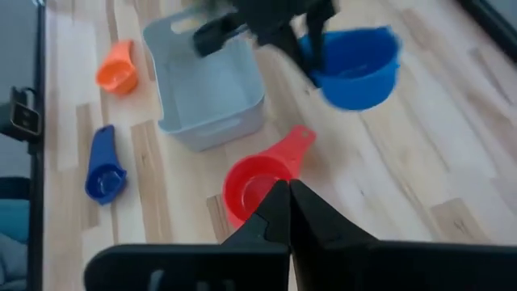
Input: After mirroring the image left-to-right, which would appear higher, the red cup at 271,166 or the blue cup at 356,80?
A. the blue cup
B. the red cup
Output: A
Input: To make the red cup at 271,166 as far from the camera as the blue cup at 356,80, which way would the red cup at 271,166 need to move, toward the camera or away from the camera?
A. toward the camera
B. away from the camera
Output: A
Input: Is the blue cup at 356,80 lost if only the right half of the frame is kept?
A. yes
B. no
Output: B
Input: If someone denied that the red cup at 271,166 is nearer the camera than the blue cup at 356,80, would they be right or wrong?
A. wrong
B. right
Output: B
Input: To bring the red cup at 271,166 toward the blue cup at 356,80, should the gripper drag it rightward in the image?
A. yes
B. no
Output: A
